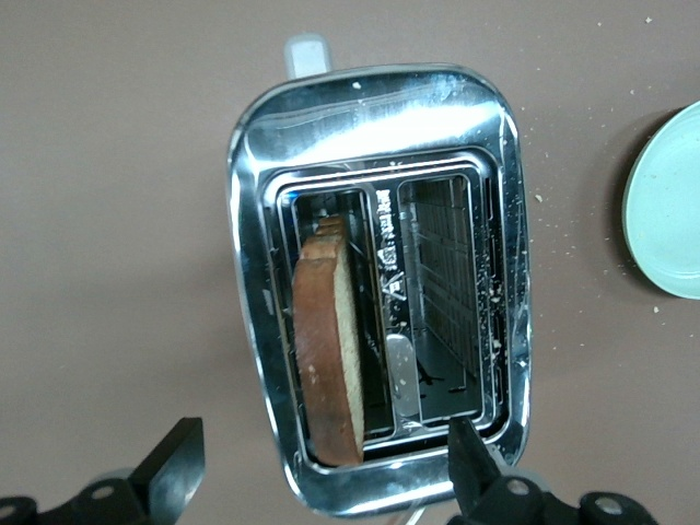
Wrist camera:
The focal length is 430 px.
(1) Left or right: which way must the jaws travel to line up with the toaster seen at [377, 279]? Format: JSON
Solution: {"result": "right"}
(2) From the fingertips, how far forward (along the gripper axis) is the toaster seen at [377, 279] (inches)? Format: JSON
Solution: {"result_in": 2.3}
